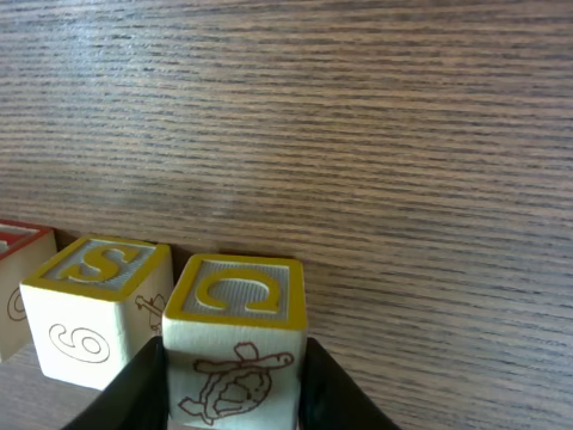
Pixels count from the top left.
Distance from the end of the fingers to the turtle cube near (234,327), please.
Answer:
It measures 2.2 cm.
